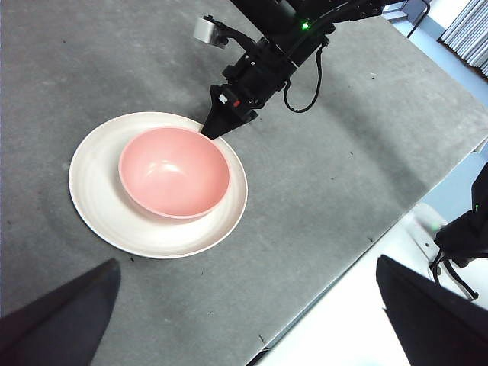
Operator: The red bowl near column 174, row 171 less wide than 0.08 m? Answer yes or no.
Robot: no
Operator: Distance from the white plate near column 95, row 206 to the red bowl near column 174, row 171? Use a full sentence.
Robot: In the real scene, the red bowl near column 174, row 171 and the white plate near column 95, row 206 are separated by 0.102 m, point to point.
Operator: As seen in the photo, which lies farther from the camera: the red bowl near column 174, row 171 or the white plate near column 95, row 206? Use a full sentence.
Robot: From the camera's viewpoint, the farther of the red bowl near column 174, row 171 and the white plate near column 95, row 206 is the red bowl.
